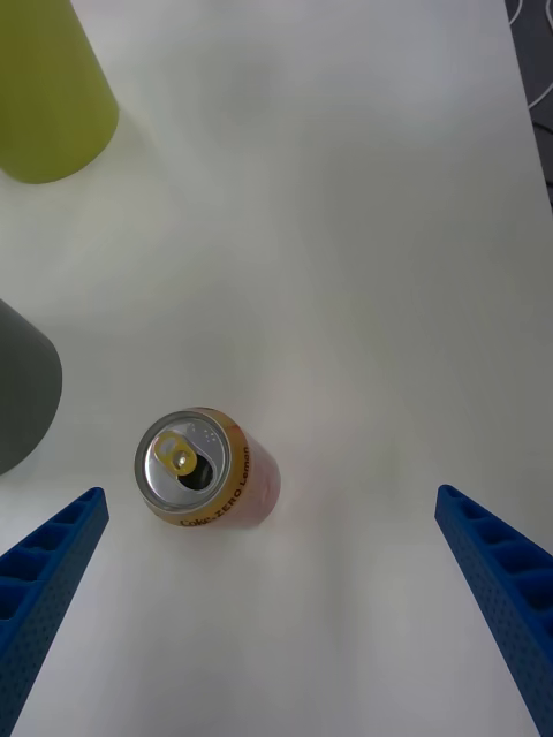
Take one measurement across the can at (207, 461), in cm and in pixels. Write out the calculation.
Real size: about 6.0 cm
Edge pixels: (207, 409), (207, 523)
Apparent size = 523 - 409 = 114 px
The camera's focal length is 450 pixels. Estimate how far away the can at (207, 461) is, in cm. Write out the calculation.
Distance = focal length * real size / apparent size = 450 * 6.0 / 114 = 23.7 cm
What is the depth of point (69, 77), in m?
0.446
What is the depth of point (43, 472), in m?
0.389
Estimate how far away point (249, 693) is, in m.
0.306
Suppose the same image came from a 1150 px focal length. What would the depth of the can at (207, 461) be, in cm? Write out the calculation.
Distance = focal length * real size / apparent size = 1150 * 6.0 / 114 = 60.5 cm
